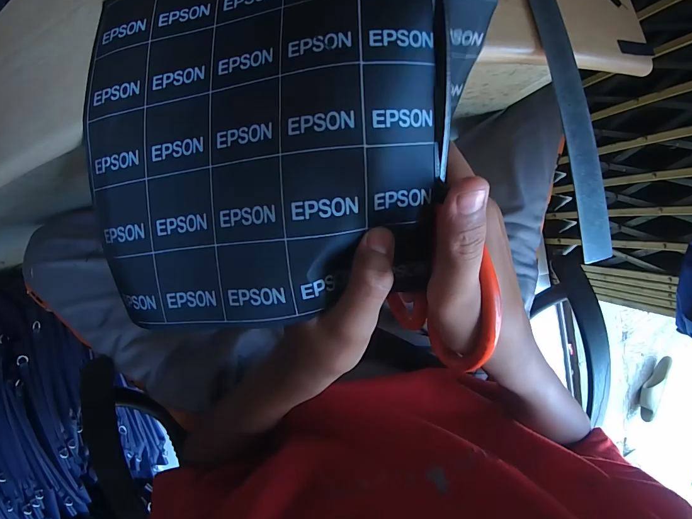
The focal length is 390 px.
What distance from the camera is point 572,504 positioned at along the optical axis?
0.172 metres

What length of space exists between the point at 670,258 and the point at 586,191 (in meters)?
0.566

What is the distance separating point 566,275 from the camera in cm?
41.4

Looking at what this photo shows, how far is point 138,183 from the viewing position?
189 millimetres

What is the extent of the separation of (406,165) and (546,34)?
5.52 inches

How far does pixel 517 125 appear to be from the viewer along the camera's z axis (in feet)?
1.291

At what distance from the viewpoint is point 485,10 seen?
17.1cm

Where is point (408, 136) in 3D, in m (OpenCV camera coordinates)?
(0.028, -0.059, 0.177)

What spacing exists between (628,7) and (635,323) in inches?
49.60

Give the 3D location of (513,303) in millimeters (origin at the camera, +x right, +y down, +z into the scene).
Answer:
(92, 24, 199)

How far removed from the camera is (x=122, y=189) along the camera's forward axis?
0.188 meters

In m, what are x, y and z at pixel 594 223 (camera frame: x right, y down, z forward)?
(0.153, -0.025, 0.204)

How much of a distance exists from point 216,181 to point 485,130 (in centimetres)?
33.7

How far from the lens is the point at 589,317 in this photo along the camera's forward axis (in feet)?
1.275

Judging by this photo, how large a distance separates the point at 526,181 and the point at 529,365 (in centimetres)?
25.1

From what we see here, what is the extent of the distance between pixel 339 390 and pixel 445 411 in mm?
98

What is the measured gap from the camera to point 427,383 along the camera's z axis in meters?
0.326

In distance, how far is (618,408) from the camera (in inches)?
42.16

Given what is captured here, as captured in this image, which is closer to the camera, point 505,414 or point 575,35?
point 575,35

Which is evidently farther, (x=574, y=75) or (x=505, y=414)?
(x=505, y=414)
